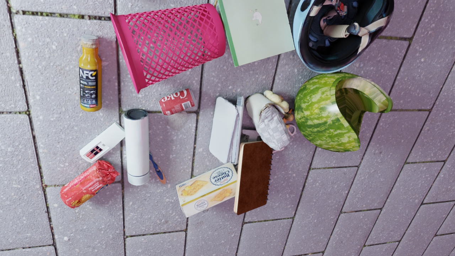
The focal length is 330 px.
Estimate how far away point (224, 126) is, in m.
0.923
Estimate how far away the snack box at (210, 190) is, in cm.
106.8
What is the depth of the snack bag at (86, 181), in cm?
95.5
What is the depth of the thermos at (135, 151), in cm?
94.2
